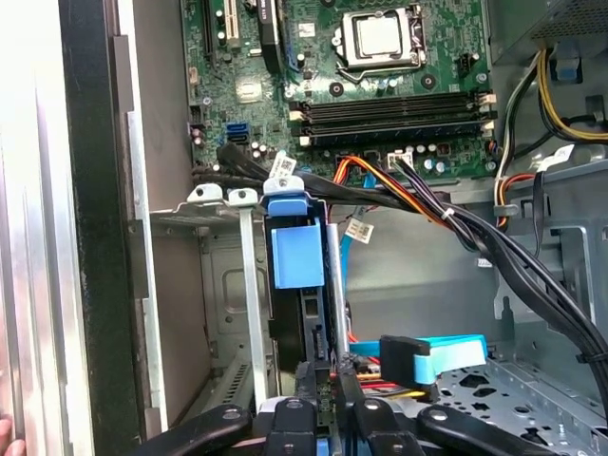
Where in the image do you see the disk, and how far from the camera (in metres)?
(309,328), 0.166 metres

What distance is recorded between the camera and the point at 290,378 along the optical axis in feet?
0.544

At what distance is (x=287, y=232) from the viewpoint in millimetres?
162

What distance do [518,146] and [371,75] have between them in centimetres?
13.6

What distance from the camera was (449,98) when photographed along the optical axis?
0.297 metres

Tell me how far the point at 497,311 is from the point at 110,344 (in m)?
0.238

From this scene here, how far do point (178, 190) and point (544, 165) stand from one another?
24.1 centimetres

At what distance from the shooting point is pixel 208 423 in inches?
3.95

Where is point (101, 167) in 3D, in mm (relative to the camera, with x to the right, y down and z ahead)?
(-79, -25, 145)

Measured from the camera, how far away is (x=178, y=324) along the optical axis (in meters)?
0.237

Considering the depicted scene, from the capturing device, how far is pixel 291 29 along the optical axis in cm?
30.6

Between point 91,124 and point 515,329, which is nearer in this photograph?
point 91,124

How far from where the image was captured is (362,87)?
11.94 inches

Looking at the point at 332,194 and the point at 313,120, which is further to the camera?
the point at 313,120

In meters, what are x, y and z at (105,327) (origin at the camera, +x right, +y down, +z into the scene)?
(-0.077, 0.037, 0.144)

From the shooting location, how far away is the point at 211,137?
302 mm

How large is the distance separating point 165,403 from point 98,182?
0.302 feet

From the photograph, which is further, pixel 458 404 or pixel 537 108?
pixel 537 108
